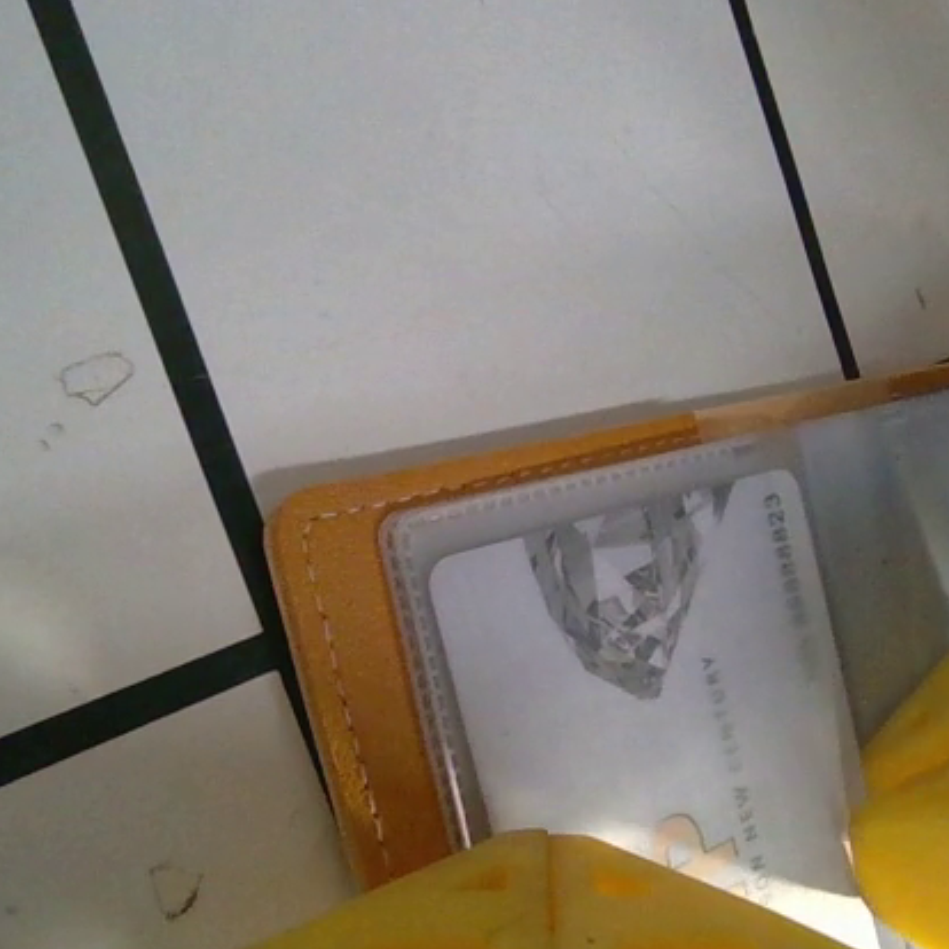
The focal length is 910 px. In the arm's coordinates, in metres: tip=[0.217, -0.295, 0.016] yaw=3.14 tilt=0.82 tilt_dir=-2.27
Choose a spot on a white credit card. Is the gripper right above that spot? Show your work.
White credit card: at (645, 686)
Where the gripper would land: (491, 867)
Offset right in the picture ≈ 0.016 m
Offset up in the picture ≈ 0.020 m
Picture right, in the arm's axes = (cos(yaw), sin(yaw)) = (cos(3.14), sin(3.14)) = (-1.000, 0.002)
Picture up, in the arm's axes = (-sin(yaw), cos(yaw)) = (-0.002, -1.000)
Move = offset right × picture right + offset up × picture up = 0.016 × (-1.000, 0.002) + 0.020 × (-0.002, -1.000) = (-0.016, -0.020) m
Goal = tip + move = (0.217, -0.295) + (-0.016, -0.020) = (0.201, -0.315) m
Length of the move = √((-0.016)² + (-0.020)²) = 0.026 m
Lined up (within 0.02 m)? 0.026 ≥ 0.02, so no
